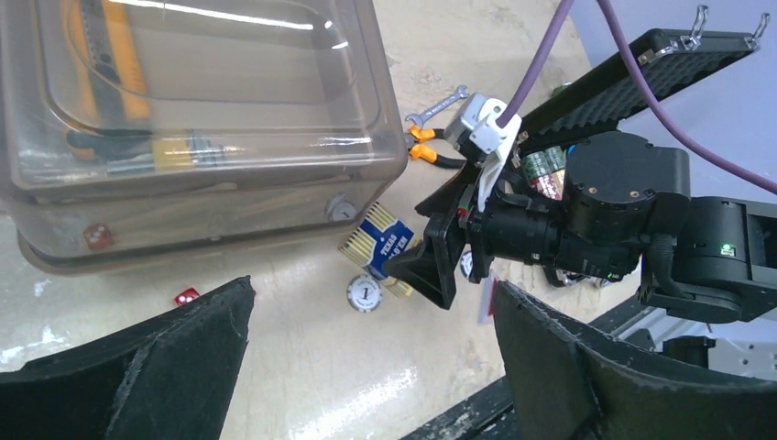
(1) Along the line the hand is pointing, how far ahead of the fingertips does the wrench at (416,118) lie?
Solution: Approximately 37.1 cm
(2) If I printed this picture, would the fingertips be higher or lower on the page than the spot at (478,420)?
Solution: Higher
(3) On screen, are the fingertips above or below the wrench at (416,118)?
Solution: Below
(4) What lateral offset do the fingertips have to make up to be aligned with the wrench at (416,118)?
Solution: Right by 3.8 cm
